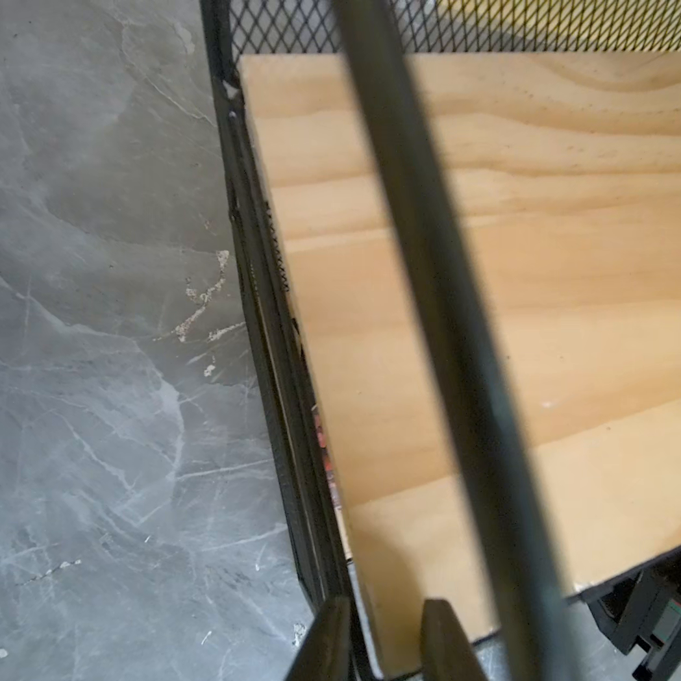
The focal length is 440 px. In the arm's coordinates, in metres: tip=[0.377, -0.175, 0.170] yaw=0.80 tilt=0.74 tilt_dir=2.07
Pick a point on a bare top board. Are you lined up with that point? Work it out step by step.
Bare top board: at (594, 270)
Going straight down, the gripper lands at: (374, 627)
Offset right in the picture ≈ 0.066 m
Offset up in the picture ≈ 0.085 m
Picture right, in the arm's axes = (cos(yaw), sin(yaw)) = (cos(0.80), sin(0.80)) = (0.697, 0.717)
Picture up, in the arm's axes = (-sin(yaw), cos(yaw)) = (-0.717, 0.697)
Move = offset right × picture right + offset up × picture up = 0.066 × (0.697, 0.717) + 0.085 × (-0.717, 0.697) = (-0.015, 0.107) m
New position = tip + move = (0.377, -0.175) + (-0.015, 0.107) = (0.362, -0.068) m
Distance to move = √((-0.015)² + 0.107²) = 0.108 m
Lined up (within 0.02 m)? 0.108 ≥ 0.02, so no
